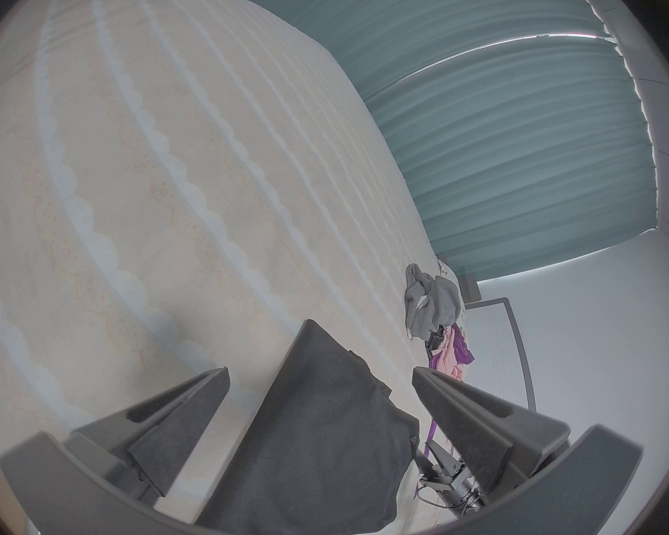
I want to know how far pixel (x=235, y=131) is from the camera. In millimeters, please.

175 mm.

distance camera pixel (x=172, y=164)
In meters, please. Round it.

0.12 m.

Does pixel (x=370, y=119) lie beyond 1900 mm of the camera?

No.

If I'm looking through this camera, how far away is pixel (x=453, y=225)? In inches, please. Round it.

58 in.

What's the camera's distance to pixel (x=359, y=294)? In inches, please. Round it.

12 in.

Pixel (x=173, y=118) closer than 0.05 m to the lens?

No.

